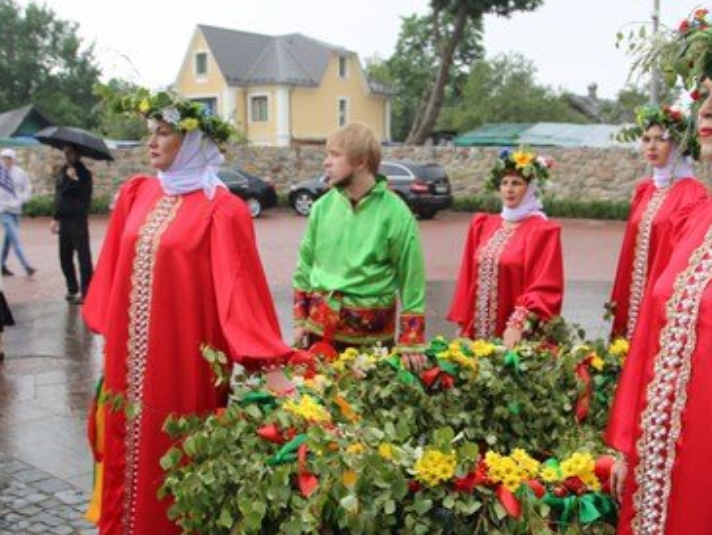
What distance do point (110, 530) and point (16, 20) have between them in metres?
69.0

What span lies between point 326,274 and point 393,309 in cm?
40

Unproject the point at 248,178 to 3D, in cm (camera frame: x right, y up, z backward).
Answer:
(-328, 272, -2758)

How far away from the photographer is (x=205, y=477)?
2.62 meters

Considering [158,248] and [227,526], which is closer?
[227,526]

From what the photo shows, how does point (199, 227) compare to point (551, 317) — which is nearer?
point (199, 227)

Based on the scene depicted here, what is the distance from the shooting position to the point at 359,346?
4.44 metres

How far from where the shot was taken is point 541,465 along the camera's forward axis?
2.56 metres

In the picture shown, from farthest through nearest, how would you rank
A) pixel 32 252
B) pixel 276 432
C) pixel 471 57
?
pixel 471 57
pixel 32 252
pixel 276 432

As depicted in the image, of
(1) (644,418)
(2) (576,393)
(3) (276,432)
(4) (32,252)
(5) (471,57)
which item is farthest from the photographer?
(5) (471,57)

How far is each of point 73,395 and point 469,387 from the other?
4917mm

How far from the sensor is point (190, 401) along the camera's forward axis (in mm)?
3811

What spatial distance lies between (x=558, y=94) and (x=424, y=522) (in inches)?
2528

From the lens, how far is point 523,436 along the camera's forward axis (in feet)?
11.6

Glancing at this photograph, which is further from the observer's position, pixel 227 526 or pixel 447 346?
pixel 447 346

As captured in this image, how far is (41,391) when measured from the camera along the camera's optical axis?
7647mm

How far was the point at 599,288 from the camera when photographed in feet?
44.5

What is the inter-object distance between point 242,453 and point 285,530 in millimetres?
443

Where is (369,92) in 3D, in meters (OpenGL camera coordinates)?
(1.00, 11.73, -59.64)

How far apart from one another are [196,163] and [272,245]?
15.6m

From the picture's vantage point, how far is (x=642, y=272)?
5.34 metres

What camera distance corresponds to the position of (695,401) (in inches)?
82.1

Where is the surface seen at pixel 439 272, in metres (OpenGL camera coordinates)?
(1.48, -0.09, -15.17)
